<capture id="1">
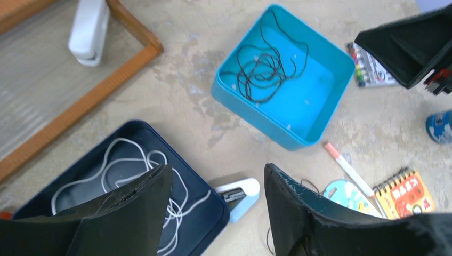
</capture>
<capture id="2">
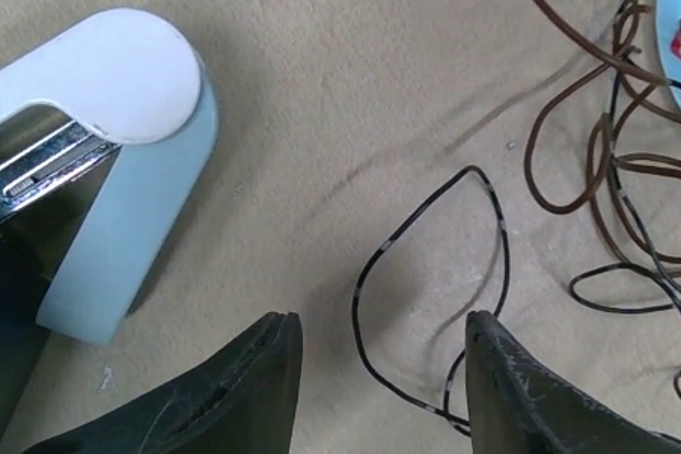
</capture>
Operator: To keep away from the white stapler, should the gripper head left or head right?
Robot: right
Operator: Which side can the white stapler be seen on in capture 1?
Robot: left
